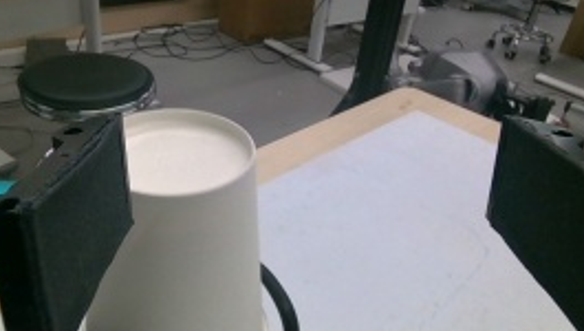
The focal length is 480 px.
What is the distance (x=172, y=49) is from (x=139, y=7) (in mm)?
374

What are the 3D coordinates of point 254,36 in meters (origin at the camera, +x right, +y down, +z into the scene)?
(-0.211, -0.717, 2.616)

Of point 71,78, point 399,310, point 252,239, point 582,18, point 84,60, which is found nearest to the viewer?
point 252,239

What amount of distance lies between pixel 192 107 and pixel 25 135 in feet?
2.081

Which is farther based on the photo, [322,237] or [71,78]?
[71,78]

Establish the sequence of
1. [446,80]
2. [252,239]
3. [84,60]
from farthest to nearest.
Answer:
[446,80] → [84,60] → [252,239]

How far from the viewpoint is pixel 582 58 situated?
3115mm

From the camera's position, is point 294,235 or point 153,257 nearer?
point 153,257

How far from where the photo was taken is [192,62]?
2.328 meters

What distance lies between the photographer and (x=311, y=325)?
0.358 meters

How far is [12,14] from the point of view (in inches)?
61.36

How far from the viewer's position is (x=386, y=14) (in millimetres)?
1401

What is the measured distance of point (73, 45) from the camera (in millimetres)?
2184

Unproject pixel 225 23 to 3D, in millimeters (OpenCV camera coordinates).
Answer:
(-381, -816, 2686)

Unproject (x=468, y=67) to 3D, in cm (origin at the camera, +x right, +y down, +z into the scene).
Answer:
(73.1, -41.0, 200.7)

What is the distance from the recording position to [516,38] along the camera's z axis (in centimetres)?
310.7

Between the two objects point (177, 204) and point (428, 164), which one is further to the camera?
point (428, 164)

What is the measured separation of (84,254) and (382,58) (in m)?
1.481

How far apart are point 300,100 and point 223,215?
6.540ft

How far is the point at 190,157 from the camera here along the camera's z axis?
16.5cm

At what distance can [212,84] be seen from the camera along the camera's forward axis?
2148 millimetres

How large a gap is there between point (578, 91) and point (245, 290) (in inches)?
109.95

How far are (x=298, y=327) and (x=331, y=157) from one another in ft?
1.161
